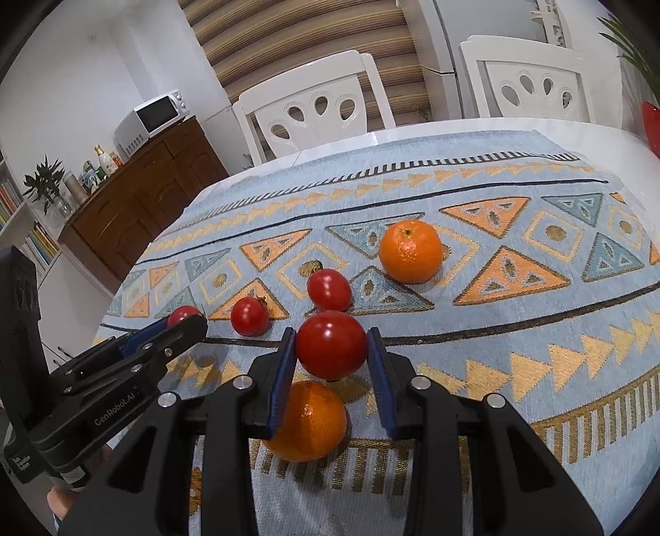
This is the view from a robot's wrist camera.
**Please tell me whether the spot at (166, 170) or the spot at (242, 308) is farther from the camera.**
spot at (166, 170)

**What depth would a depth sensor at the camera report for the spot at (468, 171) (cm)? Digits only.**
21.0

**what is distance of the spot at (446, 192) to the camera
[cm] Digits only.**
20.1

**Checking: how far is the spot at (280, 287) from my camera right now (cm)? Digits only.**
20.3

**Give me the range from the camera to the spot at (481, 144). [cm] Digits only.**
25.8

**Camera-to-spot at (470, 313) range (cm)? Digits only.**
13.4

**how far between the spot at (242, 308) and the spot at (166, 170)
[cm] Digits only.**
145.9

